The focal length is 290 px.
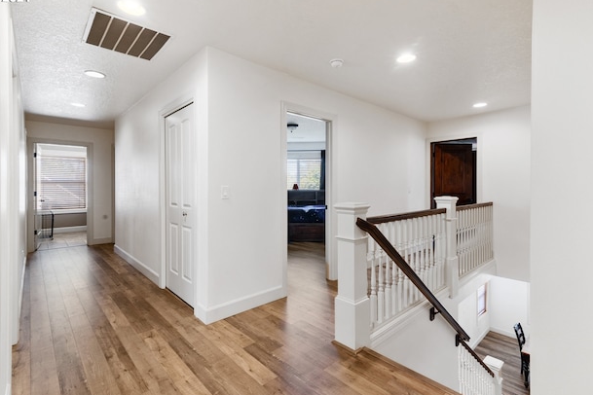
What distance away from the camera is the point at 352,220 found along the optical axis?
2.09 m

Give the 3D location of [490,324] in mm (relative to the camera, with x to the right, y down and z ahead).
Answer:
(4441, 2910, 6522)

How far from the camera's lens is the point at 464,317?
543cm

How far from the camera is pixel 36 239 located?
573 centimetres

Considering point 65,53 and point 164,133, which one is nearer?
point 65,53

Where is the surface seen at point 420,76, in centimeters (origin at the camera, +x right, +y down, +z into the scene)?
(140, -137, 323)

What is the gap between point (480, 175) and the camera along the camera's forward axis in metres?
4.92

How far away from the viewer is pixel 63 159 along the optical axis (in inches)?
336

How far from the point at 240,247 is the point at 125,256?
3.05m

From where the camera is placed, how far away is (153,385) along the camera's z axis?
1724 millimetres

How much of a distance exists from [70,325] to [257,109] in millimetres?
2576

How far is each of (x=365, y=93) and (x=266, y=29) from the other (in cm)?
197

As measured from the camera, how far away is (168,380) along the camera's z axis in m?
1.77

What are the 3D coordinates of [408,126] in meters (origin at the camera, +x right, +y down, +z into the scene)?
(2.00, -1.26, 5.08)

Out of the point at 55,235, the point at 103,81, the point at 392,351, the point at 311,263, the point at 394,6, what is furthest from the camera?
the point at 55,235

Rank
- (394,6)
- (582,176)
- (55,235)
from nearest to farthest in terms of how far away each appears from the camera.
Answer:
(582,176) → (394,6) → (55,235)

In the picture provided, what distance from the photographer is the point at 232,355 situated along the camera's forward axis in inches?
79.8

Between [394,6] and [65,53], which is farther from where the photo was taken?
[65,53]

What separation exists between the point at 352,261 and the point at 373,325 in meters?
0.60

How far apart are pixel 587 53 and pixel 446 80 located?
2.07 metres

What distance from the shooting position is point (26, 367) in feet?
6.27

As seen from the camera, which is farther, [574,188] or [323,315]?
[323,315]

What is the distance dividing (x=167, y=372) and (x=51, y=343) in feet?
3.65
